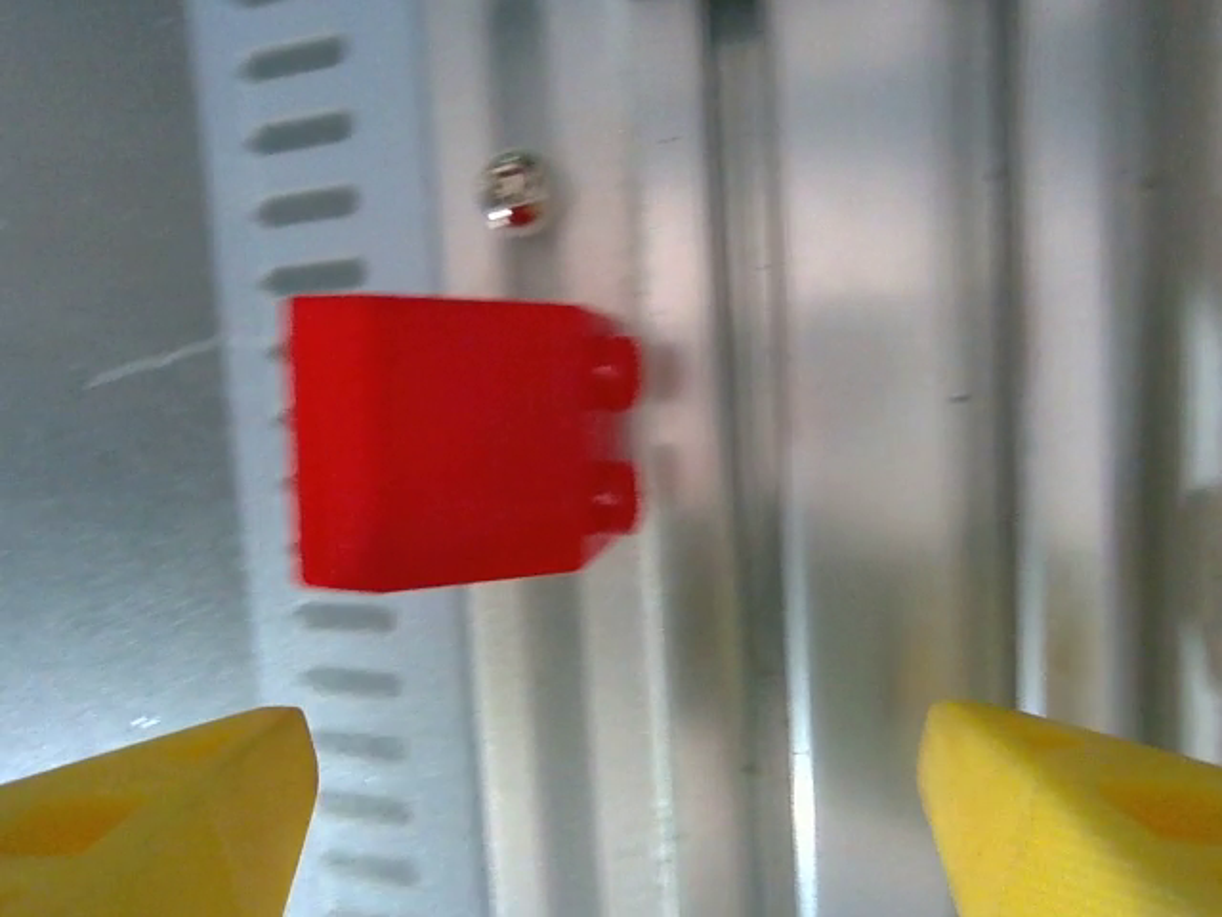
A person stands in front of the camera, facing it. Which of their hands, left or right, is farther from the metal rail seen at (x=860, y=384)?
Right
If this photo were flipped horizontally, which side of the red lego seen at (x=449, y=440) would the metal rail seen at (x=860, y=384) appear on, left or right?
Left
